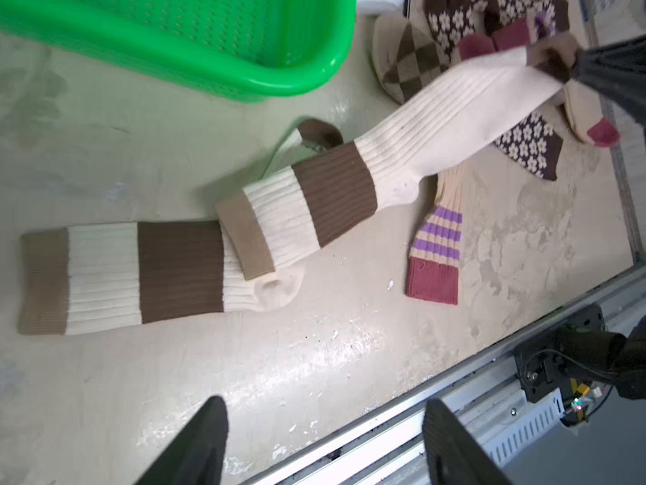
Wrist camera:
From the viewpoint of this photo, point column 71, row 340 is 22.4 centimetres away.
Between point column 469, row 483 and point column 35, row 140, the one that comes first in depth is point column 469, row 483.
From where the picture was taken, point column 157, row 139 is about 25.4 centimetres away.
